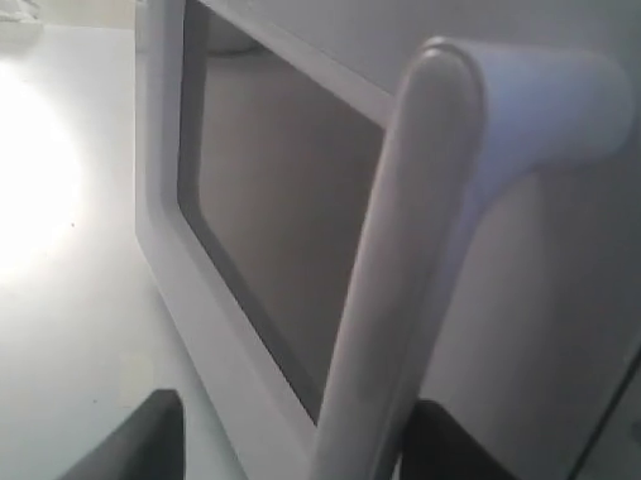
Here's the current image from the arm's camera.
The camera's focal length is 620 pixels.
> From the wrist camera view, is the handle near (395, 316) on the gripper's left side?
no
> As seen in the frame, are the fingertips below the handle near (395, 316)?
yes
